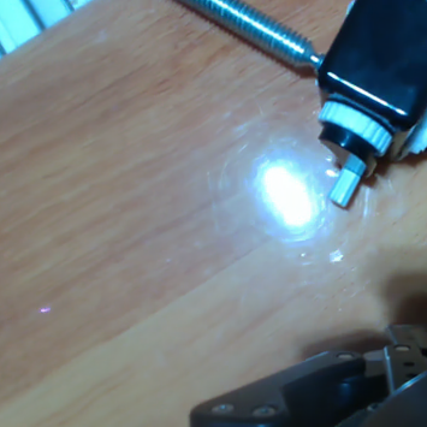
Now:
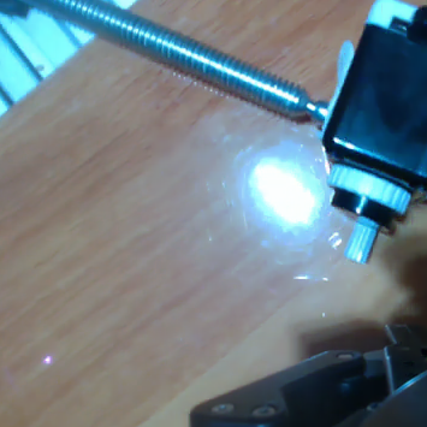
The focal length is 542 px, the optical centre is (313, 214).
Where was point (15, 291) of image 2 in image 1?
[23, 198]
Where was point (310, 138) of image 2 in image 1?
[311, 92]
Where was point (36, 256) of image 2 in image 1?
[47, 168]
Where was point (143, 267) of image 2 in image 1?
[144, 190]
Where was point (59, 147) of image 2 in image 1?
[82, 72]
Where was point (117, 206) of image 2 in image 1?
[127, 132]
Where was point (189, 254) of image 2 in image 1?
[187, 184]
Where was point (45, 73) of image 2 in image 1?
[77, 5]
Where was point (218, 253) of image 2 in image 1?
[213, 186]
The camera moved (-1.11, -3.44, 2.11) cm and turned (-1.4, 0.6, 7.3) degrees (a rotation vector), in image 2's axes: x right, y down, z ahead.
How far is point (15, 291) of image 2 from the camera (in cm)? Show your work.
Same point in image 1: (23, 198)
Lens distortion: small
With the camera's turn undone = (23, 198) rotated by (1.4, -0.6, -7.3) degrees = (15, 222)
Disparity in y = 222 − 291 = -69 px
Pixels from centre = 222 − 214 = 8 px
Depth = (focal length × move down − pixels from centre × move ahead) / disparity = (542 × (-3.44) − 8 × 2.11) / (-69) = (-1864.48 − 16.88) / (-69) = -1881.36 / (-69) = 27.3 cm
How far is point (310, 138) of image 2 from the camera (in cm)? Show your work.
Same point in image 1: (311, 92)
Lens distortion: small
With the camera's turn undone = (311, 92) rotated by (1.4, -0.6, -7.3) degrees = (289, 80)
Disparity in y = 80 − 138 = -58 px
Pixels from centre = 80 − 214 = -134 px
Depth = (focal length × move down − pixels from centre × move ahead) / disparity = (542 × (-3.44) − (-134) × 2.11) / (-58) = (-1864.48 − (-282.74)) / (-58) = -1581.74 / (-58) = 27.3 cm
